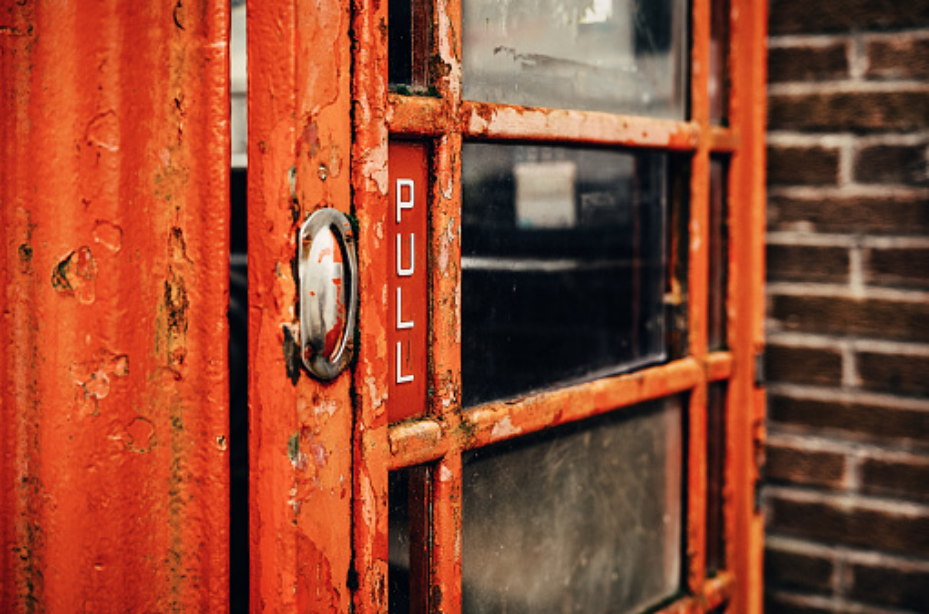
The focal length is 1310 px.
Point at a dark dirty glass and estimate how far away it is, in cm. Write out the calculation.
Position in the image: (560, 266)
Endpoints: (529, 390), (587, 150)
Size in the image = sqrt((587 - 529)^2 + (390 - 150)^2) = 247 px
Actual size: about 26.3 cm
Distance from the camera = focal length * actual size / size in the image = 1310 * 26.3 / 247 = 139.5 cm
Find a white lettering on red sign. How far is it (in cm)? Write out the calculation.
Position in the image: (403, 270)
Endpoints: (401, 383), (405, 179)
Size in the image = sqrt((405 - 401)^2 + (383 - 179)^2) = 204 px
Actual size: about 17.7 cm
Distance from the camera = focal length * actual size / size in the image = 1310 * 17.7 / 204 = 113.7 cm
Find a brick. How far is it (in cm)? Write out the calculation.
Position in the image: (807, 263)
Endpoints: (767, 261), (847, 266)
Size in the image = sqrt((847 - 767)^2 + (266 - 261)^2) = 80 px
Actual size: about 10.5 cm
Distance from the camera = focal length * actual size / size in the image = 1310 * 10.5 / 80 = 171.9 cm
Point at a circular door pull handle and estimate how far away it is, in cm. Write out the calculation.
Position in the image: (326, 292)
Endpoints: (326, 379), (328, 210)
Size in the image = sqrt((328 - 326)^2 + (379 - 210)^2) = 169 px
Actual size: about 13.5 cm
Distance from the camera = focal length * actual size / size in the image = 1310 * 13.5 / 169 = 104.6 cm
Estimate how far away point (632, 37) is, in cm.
151.0
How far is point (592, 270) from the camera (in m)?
1.468
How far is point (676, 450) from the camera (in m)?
1.620
